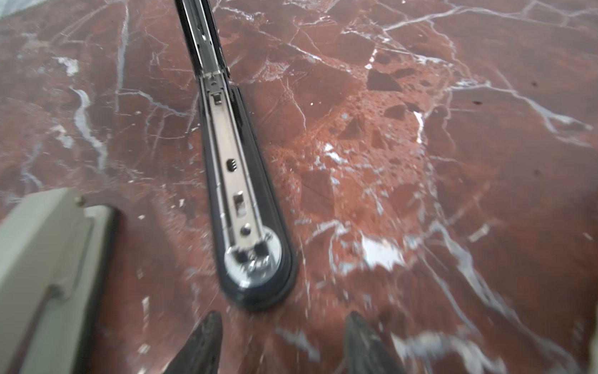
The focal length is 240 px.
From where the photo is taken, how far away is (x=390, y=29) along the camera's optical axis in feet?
0.765

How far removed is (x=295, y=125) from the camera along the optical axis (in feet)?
0.582

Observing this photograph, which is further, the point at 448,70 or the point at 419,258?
the point at 448,70

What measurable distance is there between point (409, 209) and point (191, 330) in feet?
0.420

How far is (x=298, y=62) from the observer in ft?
0.706

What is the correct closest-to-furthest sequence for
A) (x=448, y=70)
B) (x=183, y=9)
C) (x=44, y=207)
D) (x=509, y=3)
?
(x=44, y=207), (x=183, y=9), (x=448, y=70), (x=509, y=3)

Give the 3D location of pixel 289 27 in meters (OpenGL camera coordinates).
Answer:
(-0.011, 0.153, -0.246)

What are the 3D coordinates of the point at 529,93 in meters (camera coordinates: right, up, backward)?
(0.160, 0.061, -0.182)

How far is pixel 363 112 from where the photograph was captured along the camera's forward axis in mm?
181

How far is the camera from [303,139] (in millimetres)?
171

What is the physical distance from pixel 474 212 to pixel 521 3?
228 mm

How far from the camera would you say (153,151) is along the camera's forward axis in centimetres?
17.1

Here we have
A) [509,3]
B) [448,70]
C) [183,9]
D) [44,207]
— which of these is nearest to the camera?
[44,207]

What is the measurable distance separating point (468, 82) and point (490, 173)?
7.8cm

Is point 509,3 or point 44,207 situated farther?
point 509,3

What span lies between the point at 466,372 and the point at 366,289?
46mm

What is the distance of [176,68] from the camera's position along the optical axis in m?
0.223

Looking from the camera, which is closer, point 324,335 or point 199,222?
point 324,335

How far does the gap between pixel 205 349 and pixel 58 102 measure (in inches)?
10.55

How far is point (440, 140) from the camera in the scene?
16.4cm

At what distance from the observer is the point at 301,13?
25.9cm

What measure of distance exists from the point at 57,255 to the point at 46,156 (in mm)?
119

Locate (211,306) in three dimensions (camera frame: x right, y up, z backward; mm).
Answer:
(-44, -56, -118)
